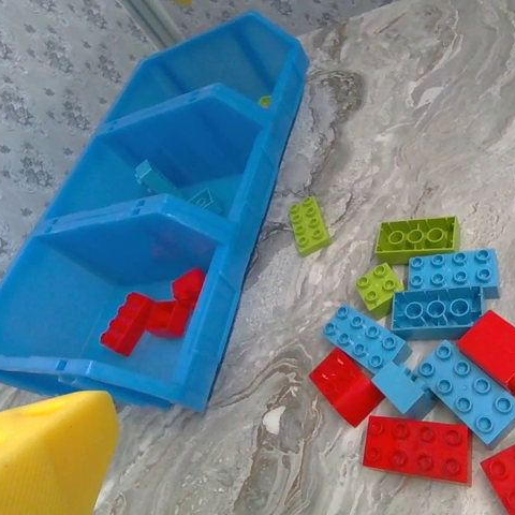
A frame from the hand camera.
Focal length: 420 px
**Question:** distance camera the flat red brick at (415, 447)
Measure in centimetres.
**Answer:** 25.7 centimetres

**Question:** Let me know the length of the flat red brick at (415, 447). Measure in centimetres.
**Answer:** 6.5 centimetres

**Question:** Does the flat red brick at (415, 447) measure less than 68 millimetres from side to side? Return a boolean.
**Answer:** true

